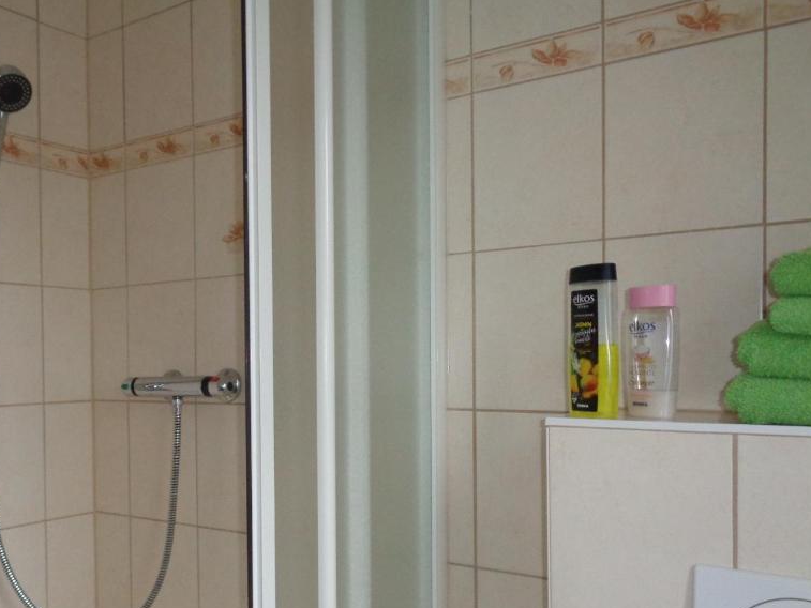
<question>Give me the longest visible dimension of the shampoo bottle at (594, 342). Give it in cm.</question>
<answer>Maybe 19.4 cm.</answer>
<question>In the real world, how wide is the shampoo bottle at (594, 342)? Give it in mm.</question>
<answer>Looks like 64 mm.</answer>
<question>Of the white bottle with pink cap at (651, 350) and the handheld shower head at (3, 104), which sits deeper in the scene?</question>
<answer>The handheld shower head, it's more distant.</answer>
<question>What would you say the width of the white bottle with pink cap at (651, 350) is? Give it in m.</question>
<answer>0.064 m</answer>
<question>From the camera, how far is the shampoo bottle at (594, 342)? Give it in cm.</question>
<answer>Looks like 115.1 cm.</answer>
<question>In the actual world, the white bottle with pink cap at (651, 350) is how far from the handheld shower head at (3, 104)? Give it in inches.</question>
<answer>Just about 44.3 in.</answer>
